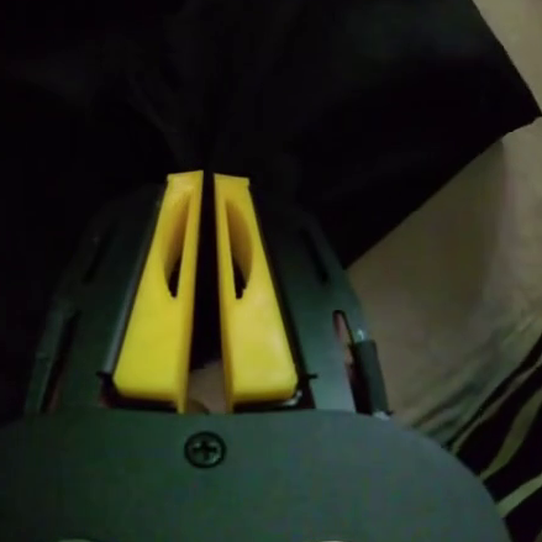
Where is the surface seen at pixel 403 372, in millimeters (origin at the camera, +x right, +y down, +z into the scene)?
(101, 80, 258)

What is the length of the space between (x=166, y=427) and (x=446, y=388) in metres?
0.283

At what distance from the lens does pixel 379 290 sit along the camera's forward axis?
0.243m

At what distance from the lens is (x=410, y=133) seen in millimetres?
219

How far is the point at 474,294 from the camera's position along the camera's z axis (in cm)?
26.6

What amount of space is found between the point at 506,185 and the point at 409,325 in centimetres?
14.8

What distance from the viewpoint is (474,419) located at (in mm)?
290

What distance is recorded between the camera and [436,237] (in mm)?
250

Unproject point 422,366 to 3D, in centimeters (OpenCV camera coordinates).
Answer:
(11.9, 7.8, 26.3)

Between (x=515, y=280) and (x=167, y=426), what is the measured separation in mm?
324

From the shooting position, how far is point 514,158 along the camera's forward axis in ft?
0.860

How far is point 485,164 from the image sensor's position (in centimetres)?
25.4

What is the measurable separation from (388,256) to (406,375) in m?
0.096

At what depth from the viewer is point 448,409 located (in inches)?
10.97

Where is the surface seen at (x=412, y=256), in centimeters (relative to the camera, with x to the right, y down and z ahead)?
(10.3, -0.7, 24.6)

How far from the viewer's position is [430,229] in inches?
9.74
